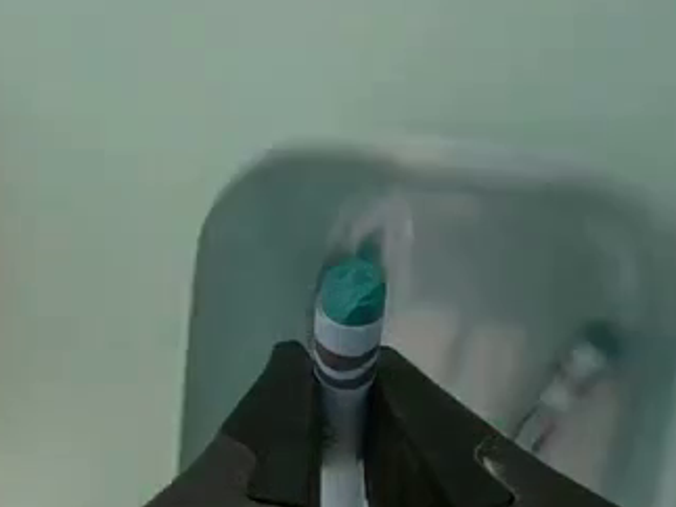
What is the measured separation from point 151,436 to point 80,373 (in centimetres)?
3.3

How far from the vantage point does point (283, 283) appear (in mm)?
201

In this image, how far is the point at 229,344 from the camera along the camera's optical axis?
0.677 ft

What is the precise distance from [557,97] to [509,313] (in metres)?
0.055

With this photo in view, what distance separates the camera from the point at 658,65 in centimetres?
16.4

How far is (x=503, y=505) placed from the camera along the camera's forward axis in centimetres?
6.1

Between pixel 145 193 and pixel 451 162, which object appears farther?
pixel 145 193

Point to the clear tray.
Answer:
(442, 214)

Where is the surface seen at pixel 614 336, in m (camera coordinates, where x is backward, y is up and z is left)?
(-0.172, -0.020, -0.067)

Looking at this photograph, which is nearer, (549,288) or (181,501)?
(181,501)

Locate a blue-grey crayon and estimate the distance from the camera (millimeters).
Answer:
(348,309), 90 millimeters

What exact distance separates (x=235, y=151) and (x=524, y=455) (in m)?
0.143

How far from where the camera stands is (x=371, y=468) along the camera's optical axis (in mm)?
95

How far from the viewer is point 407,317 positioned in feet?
0.614

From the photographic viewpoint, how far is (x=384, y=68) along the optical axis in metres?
0.181

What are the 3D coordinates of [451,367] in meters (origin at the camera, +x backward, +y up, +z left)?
(-0.183, -0.030, -0.030)

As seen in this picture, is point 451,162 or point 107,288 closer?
point 451,162

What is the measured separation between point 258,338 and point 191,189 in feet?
0.162

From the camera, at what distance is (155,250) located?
207 millimetres
